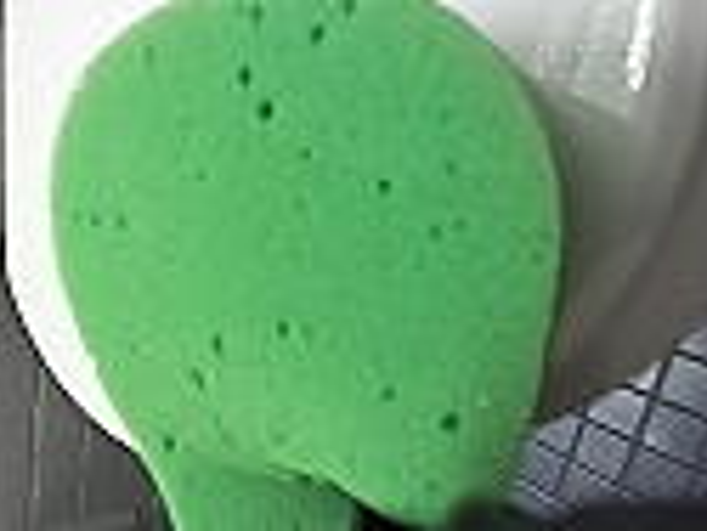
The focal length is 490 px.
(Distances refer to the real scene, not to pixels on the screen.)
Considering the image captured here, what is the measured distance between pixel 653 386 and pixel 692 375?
1.37 inches

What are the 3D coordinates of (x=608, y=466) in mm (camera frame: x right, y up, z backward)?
(259, -206, -520)

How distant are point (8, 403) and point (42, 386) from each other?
0.170ft

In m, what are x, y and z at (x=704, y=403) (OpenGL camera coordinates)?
(0.317, -0.126, -0.466)

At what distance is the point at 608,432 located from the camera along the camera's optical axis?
51.9cm

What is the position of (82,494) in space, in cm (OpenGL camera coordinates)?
(-50.0, -42.3, -87.1)

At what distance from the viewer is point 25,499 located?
788 millimetres

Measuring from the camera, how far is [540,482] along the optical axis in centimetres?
56.6

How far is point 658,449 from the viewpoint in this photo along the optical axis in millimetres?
490

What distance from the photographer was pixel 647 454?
0.496 metres

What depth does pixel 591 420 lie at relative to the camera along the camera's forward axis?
1.740 ft

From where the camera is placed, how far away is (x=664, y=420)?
0.486 metres

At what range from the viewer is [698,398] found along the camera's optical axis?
0.469 metres

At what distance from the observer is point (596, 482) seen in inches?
20.78
